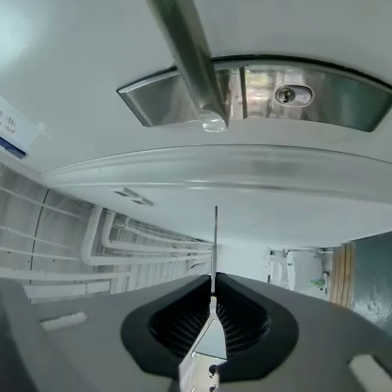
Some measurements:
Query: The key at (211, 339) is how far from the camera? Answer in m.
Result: 1.368 m
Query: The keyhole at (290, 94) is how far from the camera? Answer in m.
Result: 0.113 m
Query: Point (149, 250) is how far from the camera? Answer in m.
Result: 1.844 m
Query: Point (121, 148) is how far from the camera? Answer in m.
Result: 0.283 m
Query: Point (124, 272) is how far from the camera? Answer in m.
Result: 1.495 m
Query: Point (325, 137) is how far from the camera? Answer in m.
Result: 0.142 m
